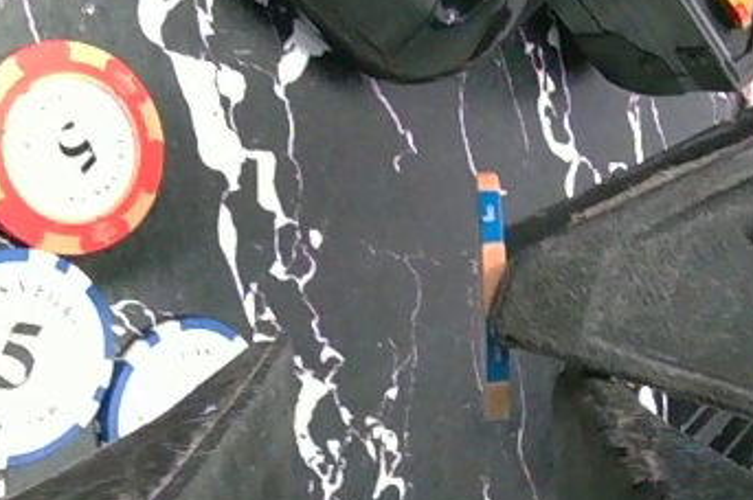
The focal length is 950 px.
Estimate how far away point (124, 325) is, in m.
0.191
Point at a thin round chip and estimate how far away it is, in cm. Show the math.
Position in the image: (62, 128)
Endpoints: (63, 40), (63, 253)
Size in pixels = 253 - 40 = 213 px
Actual size: about 3.9 cm
Distance from the camera = focal length * actual size / size in pixels = 950 * 3.9 / 213 = 17.4 cm
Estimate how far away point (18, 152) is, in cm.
16.9
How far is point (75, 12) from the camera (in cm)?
17.8
